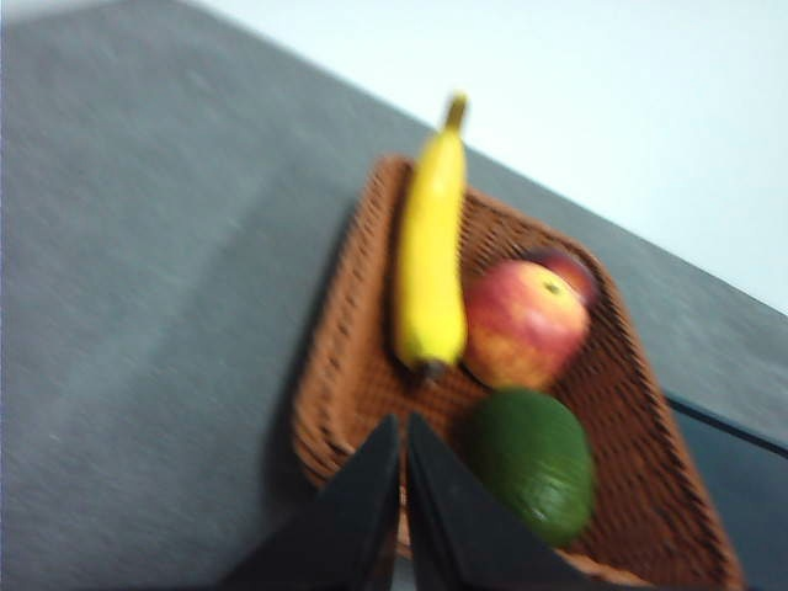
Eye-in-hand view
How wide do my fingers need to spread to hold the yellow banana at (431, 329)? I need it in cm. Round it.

4 centimeters.

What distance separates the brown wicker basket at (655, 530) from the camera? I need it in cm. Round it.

26 centimeters.

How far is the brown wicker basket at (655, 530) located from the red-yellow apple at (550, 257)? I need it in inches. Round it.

7 inches.

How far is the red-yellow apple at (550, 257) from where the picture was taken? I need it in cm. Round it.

36 centimeters.

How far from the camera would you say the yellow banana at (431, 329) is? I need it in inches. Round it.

11 inches.

